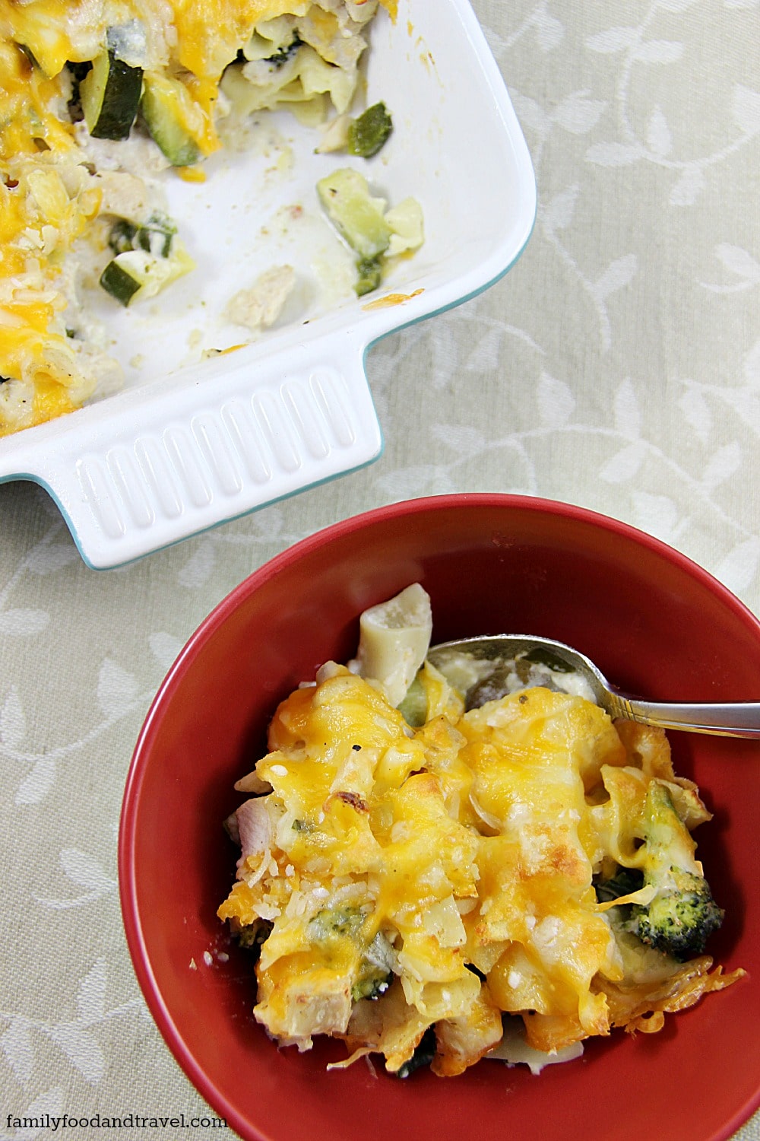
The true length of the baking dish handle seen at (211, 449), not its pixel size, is 3.2 inches.
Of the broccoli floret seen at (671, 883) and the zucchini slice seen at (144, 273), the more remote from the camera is the zucchini slice.
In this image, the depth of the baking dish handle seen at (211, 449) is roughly 13.9 inches.
